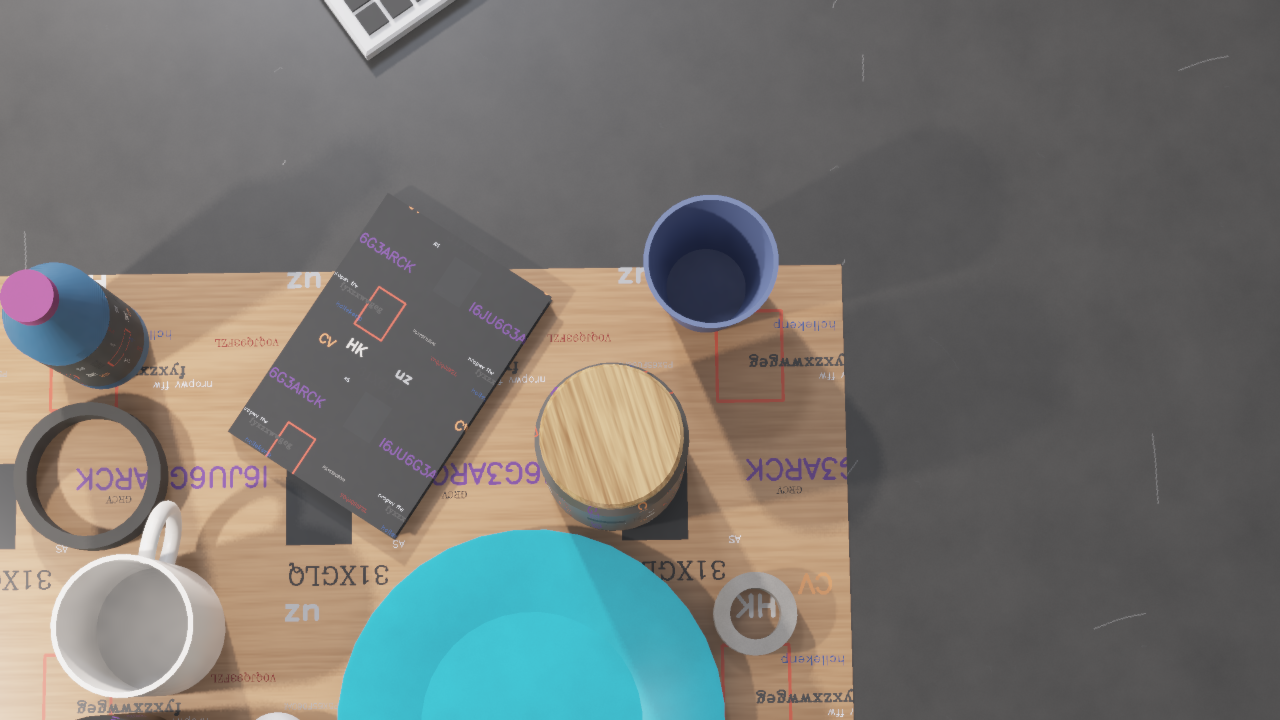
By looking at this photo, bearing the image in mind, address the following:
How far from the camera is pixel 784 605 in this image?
140.7 cm

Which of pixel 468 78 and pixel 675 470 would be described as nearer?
pixel 675 470

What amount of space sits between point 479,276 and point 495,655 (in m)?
0.240

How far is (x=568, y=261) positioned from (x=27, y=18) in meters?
0.390

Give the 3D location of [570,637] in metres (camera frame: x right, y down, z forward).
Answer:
(-0.044, 0.174, 1.418)

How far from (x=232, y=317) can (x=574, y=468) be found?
0.965 feet

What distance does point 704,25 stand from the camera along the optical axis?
1.479 metres

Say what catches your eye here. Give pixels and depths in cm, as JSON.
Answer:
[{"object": "mug", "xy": [139, 619], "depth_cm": 141.9}]

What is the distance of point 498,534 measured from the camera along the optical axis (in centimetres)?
141.5

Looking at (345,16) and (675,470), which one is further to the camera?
(345,16)

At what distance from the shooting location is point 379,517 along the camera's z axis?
1419 mm

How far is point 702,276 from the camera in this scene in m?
1.451

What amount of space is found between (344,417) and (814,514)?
0.998 ft

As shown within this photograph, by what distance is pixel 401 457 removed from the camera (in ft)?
4.673

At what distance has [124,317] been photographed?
1.381 m

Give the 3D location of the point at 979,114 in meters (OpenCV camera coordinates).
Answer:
(0.221, -0.160, 1.471)

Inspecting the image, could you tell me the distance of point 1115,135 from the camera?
1.469 m

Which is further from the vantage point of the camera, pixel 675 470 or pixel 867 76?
pixel 867 76
